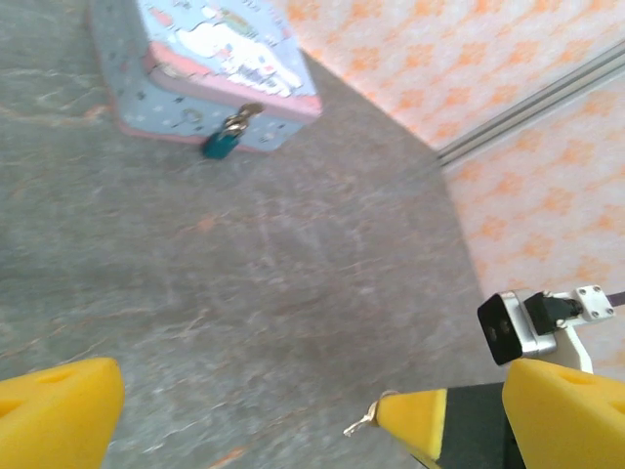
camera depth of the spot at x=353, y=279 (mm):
424
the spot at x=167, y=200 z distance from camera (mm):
295
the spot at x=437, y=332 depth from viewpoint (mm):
511
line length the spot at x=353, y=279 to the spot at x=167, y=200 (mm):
217
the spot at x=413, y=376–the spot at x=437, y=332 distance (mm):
101
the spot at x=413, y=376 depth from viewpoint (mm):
431
